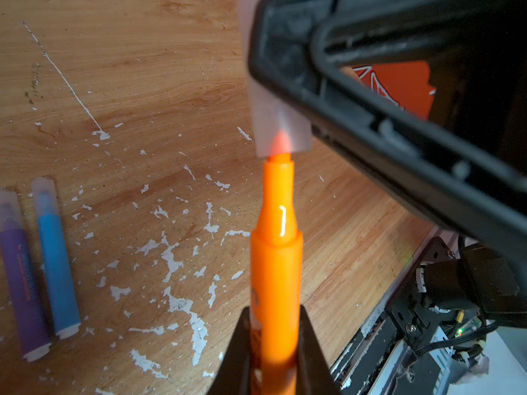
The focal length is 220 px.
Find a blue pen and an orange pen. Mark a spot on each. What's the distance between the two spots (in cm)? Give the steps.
Blue pen: pixel (63, 304), depth ≈ 18.2 cm
Orange pen: pixel (267, 382), depth ≈ 6.1 cm
Difference across the image ≈ 17.1 cm
Depth difference = 18.2 - 6.1 = 12.1 cm
Straight-line distance = √(difference across the image² + depth difference²) = √(17.1² + 12.1²) = 20.9 cm
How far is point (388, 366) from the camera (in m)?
0.28
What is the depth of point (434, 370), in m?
0.30
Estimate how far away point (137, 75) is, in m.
0.31
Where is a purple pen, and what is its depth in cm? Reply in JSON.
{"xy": [35, 340], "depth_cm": 16.8}
